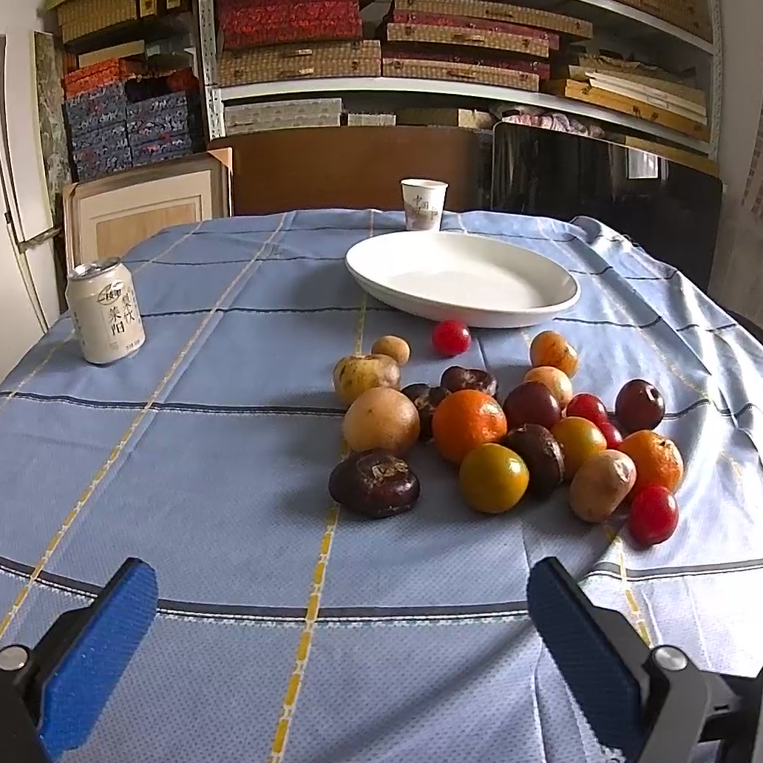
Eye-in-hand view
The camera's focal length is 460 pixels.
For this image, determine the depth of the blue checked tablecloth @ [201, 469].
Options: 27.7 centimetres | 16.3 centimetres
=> 27.7 centimetres
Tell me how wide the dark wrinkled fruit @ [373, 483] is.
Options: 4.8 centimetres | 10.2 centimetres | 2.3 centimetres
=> 4.8 centimetres
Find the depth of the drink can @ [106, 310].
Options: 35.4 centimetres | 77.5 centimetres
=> 35.4 centimetres
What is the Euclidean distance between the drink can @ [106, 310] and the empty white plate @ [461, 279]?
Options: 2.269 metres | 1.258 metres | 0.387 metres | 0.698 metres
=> 0.387 metres
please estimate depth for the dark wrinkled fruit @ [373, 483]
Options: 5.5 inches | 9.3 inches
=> 9.3 inches
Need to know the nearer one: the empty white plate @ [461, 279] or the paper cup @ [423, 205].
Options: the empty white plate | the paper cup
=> the empty white plate
